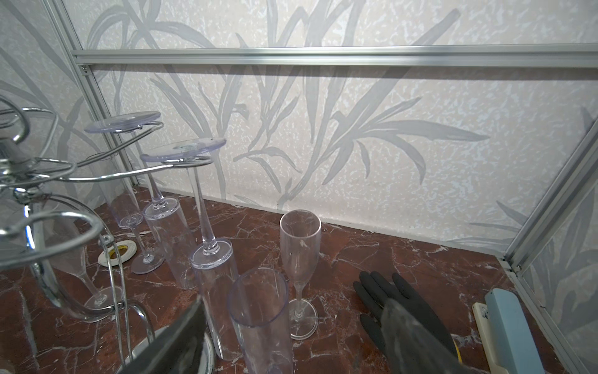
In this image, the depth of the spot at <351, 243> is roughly 0.529 m.
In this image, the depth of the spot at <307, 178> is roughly 0.600 m.
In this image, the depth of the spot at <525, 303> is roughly 0.415 m.
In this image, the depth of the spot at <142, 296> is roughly 0.421 m.
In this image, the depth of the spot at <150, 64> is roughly 0.571 m.
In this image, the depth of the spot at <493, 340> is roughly 0.331 m.
